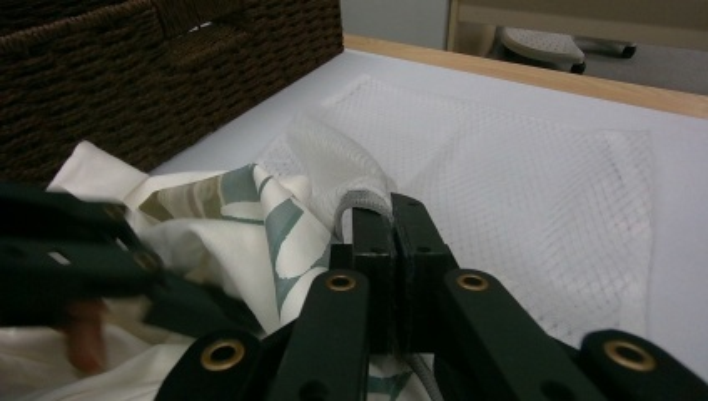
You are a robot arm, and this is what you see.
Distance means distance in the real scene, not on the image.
Q: Distance of pixel [278, 151] relative to pixel [187, 152]? A rough figure will do. Write numbers in words.
A: eight centimetres
Q: From where this photo was taken, how far away is pixel [541, 22]? A rough figure will do. Write numbers in words.
A: one hundred twenty-four centimetres
Q: What distance is pixel [637, 328] from the camera at? A rough figure will do. Write numbers in words.
A: eighteen centimetres
